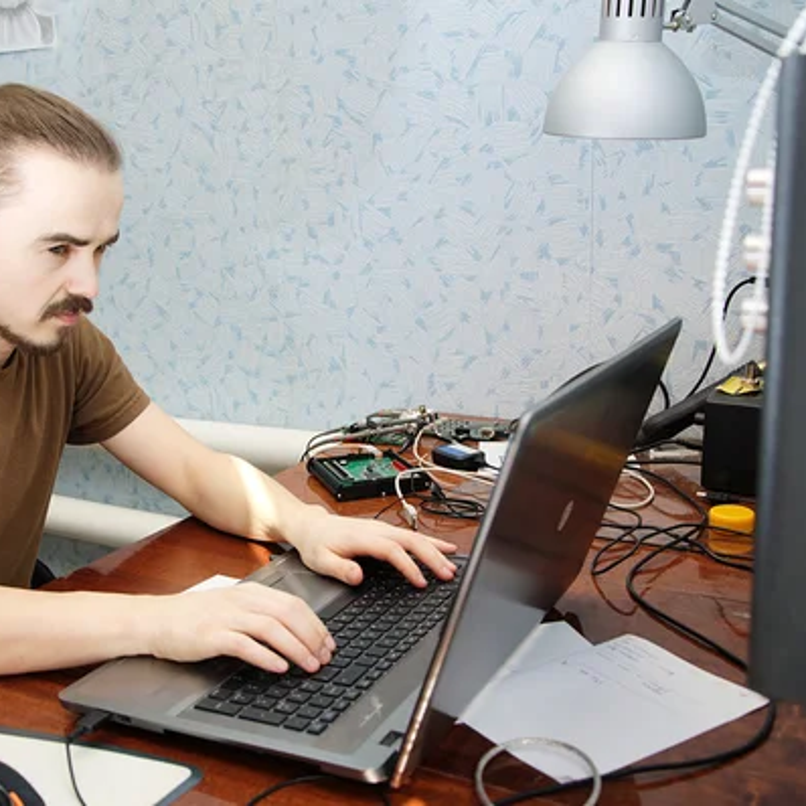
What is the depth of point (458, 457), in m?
1.441
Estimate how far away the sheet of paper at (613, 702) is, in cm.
80.5
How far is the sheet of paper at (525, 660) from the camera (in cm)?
89.8
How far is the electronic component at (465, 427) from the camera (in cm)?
159.5
